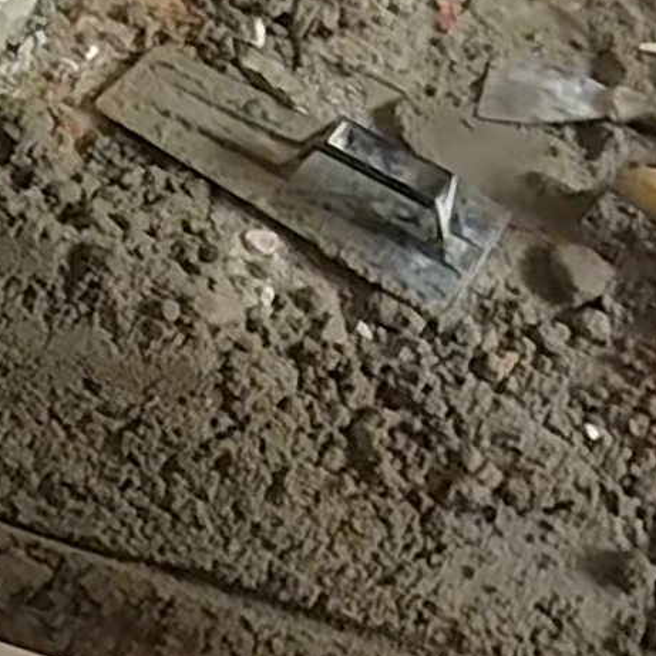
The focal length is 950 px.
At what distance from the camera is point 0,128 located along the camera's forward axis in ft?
2.239

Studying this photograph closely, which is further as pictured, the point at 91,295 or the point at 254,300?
the point at 254,300

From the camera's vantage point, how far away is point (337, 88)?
74.3 cm

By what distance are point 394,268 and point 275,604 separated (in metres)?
0.236

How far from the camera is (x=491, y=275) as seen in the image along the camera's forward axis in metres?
0.670

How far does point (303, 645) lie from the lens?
50.8 centimetres

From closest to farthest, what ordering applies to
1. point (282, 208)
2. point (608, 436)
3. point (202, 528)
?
1. point (202, 528)
2. point (608, 436)
3. point (282, 208)

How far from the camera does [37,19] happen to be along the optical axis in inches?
29.86

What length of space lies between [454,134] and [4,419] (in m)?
0.393

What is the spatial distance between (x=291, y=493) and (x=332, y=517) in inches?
1.08

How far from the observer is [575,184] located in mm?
715

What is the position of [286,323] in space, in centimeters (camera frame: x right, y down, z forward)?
(-2.7, -0.3, 63.0)

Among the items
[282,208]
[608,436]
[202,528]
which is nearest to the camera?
[202,528]

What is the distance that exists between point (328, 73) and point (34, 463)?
384mm

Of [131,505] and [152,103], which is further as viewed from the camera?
[152,103]

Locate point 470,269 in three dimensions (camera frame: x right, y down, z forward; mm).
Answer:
(99, -41, 664)

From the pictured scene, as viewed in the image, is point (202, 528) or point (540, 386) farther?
point (540, 386)

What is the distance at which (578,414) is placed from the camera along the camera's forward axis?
0.612 metres

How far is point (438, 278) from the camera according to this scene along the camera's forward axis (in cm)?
64.8

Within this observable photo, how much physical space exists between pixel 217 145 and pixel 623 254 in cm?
30.4

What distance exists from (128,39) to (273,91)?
0.433 feet

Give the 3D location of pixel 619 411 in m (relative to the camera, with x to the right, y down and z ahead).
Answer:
(0.187, 0.053, 0.616)

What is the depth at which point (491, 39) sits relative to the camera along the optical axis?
780mm
